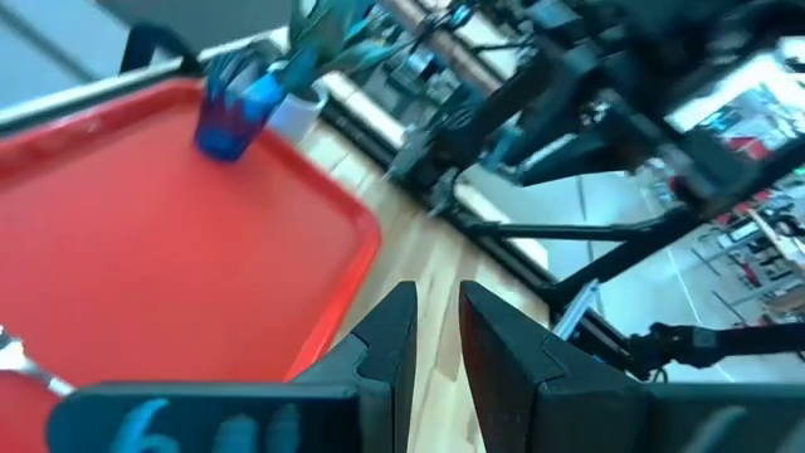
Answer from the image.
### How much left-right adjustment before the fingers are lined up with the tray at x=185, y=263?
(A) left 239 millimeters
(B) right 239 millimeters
A

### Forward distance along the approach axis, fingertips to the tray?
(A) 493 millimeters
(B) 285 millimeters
B

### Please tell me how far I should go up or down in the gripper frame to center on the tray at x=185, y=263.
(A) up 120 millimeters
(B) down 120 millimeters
B

